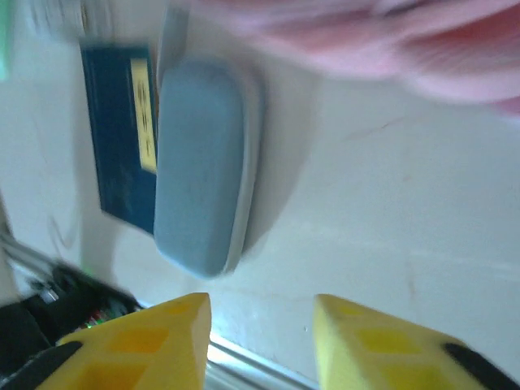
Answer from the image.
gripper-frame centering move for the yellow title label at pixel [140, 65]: left by 0.10 m, up by 0.05 m
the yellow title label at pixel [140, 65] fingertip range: 0.25 m
